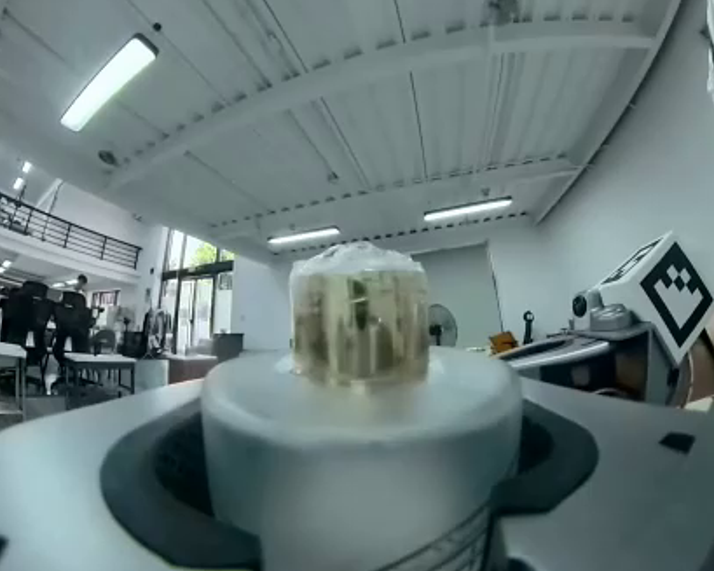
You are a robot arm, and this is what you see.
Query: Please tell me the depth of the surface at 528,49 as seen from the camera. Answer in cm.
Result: ~131.0 centimetres
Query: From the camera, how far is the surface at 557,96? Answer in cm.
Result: ~180.8 centimetres
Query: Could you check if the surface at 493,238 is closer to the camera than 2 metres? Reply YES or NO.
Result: NO
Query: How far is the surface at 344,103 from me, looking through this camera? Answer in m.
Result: ~2.010 metres
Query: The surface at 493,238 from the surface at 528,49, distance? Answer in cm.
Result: ~386.4 centimetres
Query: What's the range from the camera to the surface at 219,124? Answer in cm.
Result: ~190.6 centimetres
